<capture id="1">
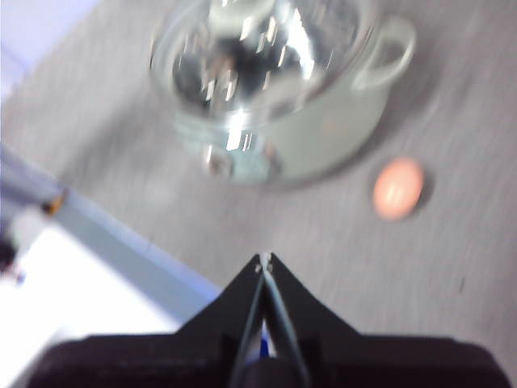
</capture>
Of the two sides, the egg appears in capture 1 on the right.
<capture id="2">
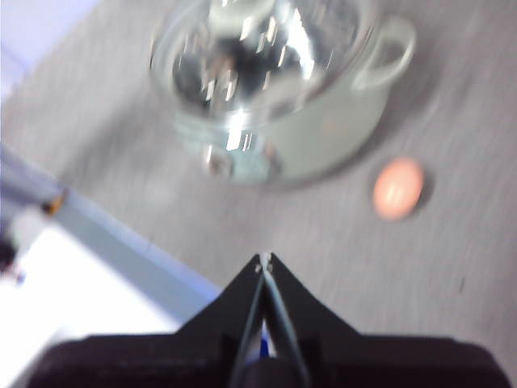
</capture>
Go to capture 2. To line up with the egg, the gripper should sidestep right.
